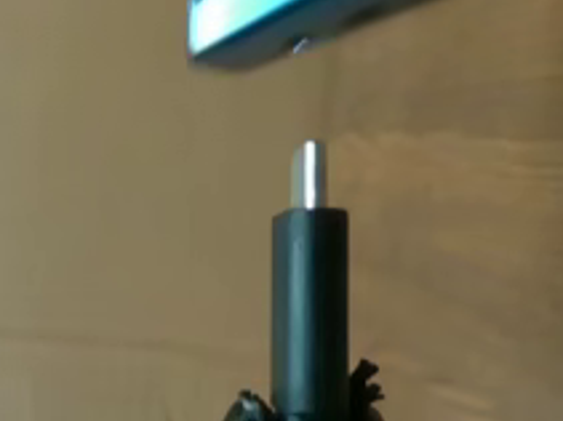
The camera is separated from pixel [433, 363] by 24.1 in.
Pixel [497, 99] has a depth from the camera of 22.2 in.
The estimated distance from pixel [457, 233] to pixel [497, 99] is 3.8 in.
For pixel [137, 321] versus pixel [457, 291], closer to the camera is pixel [457, 291].
From pixel [457, 291] to pixel [433, 363] it is 2.3 in.
Measured from the camera, pixel [241, 150] is 34.1 in away.
